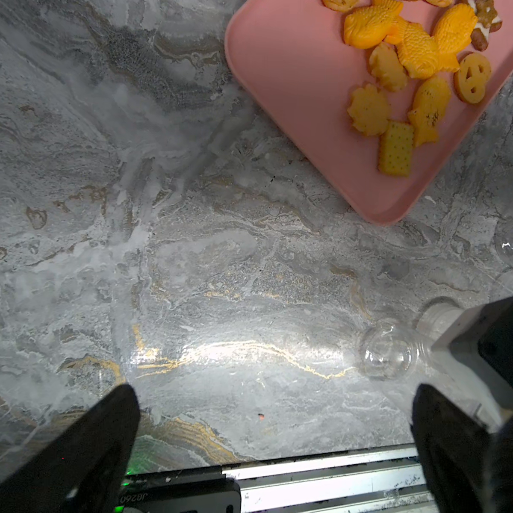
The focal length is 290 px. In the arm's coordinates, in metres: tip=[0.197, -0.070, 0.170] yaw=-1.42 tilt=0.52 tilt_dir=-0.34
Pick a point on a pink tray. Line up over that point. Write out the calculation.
Pink tray: at (293, 63)
Spot straight below the gripper: (229, 302)
Gap right in the picture ≈ 0.056 m
Gap up in the picture ≈ 0.198 m
Picture right, in the arm's axes = (cos(yaw), sin(yaw)) = (cos(-1.42), sin(-1.42)) = (0.150, -0.989)
Picture up, in the arm's axes = (-sin(yaw), cos(yaw)) = (0.989, 0.150)
Move = gap right · picture right + gap up · picture up = 0.056 · (0.150, -0.989) + 0.198 · (0.989, 0.150) = (0.204, -0.026) m
Goal = tip + move = (0.197, -0.070) + (0.204, -0.026) = (0.401, -0.096) m
Length of the move = √(0.204² + (-0.026)²) = 0.206 m
Lined up to begin with (within 0.02 m)? 0.206 ≥ 0.02, so no
